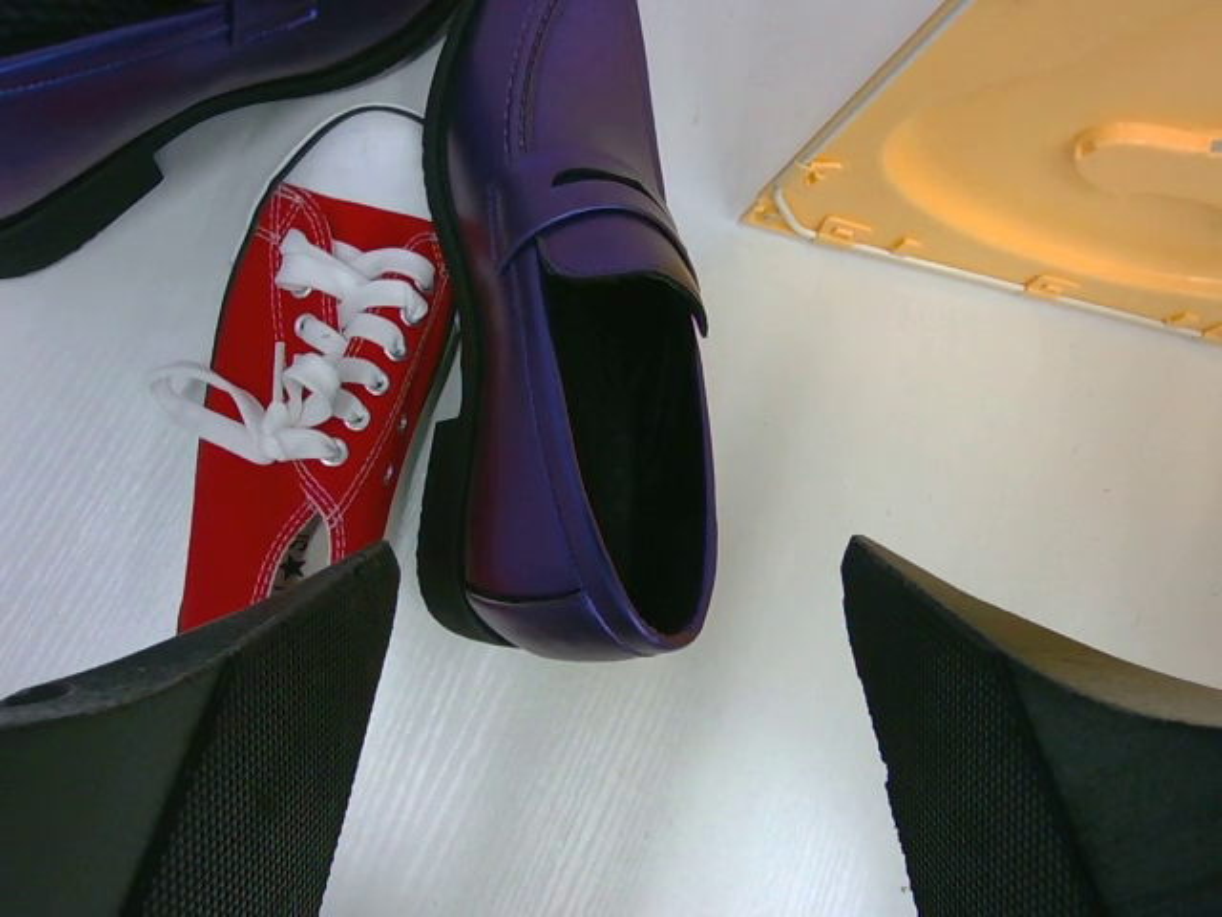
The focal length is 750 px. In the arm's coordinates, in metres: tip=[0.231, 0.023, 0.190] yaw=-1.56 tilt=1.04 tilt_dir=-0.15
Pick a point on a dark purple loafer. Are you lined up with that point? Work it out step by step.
Dark purple loafer: pixel (569, 524)
Spot straight below the gripper: (548, 559)
Gap right in the image ≈ 0.006 m
Gap up in the image ≈ 0.010 m
Image right, in the arm's axes = (cos(yaw), sin(yaw)) = (cos(-1.56), sin(-1.56)) = (0.011, -1.000)
Image up, in the arm's axes = (-sin(yaw), cos(yaw)) = (1.000, 0.011)
Move = gap right × image right + gap up × image up = 0.006 × (0.011, -1.000) + 0.010 × (1.000, 0.011) = (0.010, -0.006) m
Target = tip + move = (0.231, 0.023) + (0.010, -0.006) = (0.241, 0.017) m
Distance to move = √(0.010² + (-0.006)²) = 0.012 m
Lined up (within 0.02 m)? 0.012 < 0.02, so yes
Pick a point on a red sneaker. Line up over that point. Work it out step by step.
Red sneaker: pixel (308, 381)
Spot straight below the gripper: (548, 559)
Gap right in the image ≈ -0.072 m
Gap up in the image ≈ 0.055 m
Image right, in the arm's axes = (cos(yaw), sin(yaw)) = (cos(-1.56), sin(-1.56)) = (0.011, -1.000)
Image up, in the arm's axes = (-sin(yaw), cos(yaw)) = (1.000, 0.011)
Move = gap right × image right + gap up × image up = -0.072 × (0.011, -1.000) + 0.055 × (1.000, 0.011) = (0.054, 0.073) m
Target = tip + move = (0.231, 0.023) + (0.054, 0.073) = (0.285, 0.096) m
Distance to move = √(0.054² + 0.073²) = 0.091 m
Lined up before moving (within 0.02 m)? 0.091 ≥ 0.02, so no
